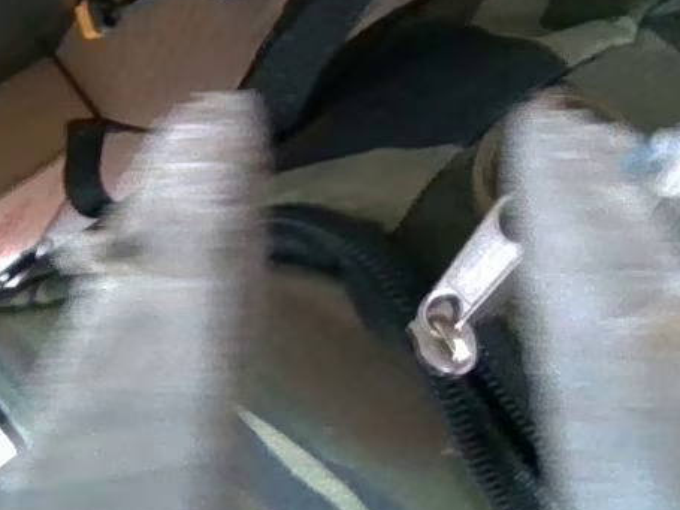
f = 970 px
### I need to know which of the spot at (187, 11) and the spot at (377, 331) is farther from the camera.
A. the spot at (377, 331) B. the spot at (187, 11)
B

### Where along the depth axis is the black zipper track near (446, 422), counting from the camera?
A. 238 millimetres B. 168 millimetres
B

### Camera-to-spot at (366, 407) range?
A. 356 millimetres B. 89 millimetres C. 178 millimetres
C

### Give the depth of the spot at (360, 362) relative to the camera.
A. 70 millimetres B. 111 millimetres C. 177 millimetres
C

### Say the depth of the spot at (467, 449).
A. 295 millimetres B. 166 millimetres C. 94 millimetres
B

